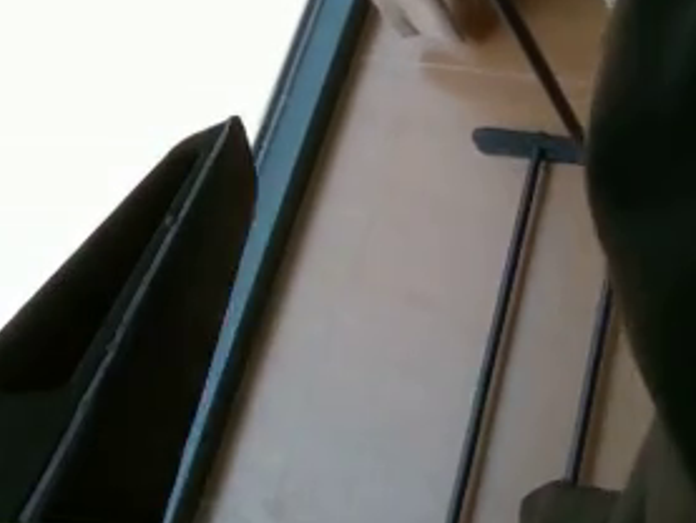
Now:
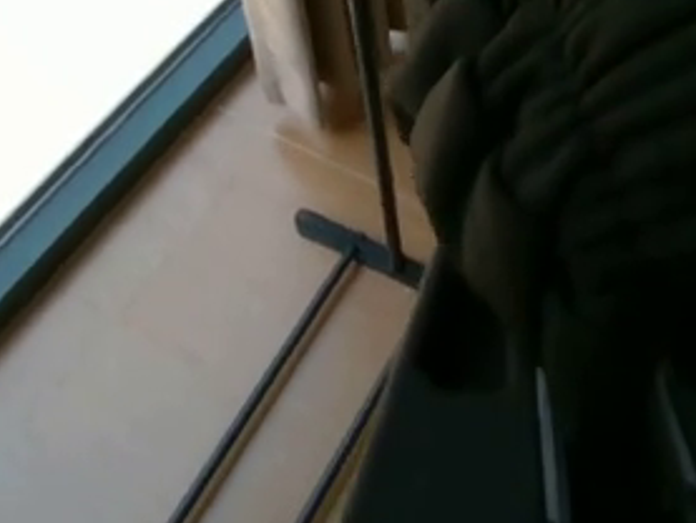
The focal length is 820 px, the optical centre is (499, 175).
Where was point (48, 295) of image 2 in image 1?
[284, 281]
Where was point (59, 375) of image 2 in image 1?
[320, 348]
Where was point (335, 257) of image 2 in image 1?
[524, 163]
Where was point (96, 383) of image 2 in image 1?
[354, 346]
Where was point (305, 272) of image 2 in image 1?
[502, 185]
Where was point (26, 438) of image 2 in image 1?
[315, 410]
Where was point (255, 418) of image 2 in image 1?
[502, 337]
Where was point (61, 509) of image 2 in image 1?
[367, 461]
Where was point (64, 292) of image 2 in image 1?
[296, 275]
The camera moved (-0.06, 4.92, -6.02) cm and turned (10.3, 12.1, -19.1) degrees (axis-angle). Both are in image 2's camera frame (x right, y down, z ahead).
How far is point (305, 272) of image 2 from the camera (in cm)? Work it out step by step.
Match in image 1: (502, 185)
Lens distortion: small
With the camera's turn undone = (502, 185) rotated by (-10.3, -12.1, 19.1) degrees = (299, 305)
Parallax in y = 305 - 272 = 33 px
Pixels from centre = 305 - 175 = 130 px
Depth = (focal length · move down - pixels from centre · move ahead) / parallax = (820 · 4.92 - 130 · (-6.02)) / 33 = (4034.4 - (-782.6)) / 33 = 4817 / 33 = 146.0 cm
